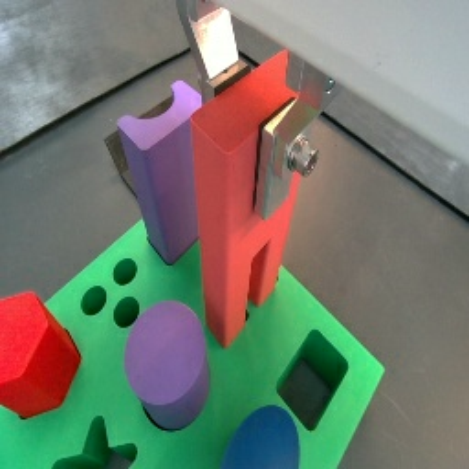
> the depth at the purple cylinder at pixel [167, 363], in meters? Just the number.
0.172
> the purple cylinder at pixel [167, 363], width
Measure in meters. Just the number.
0.047
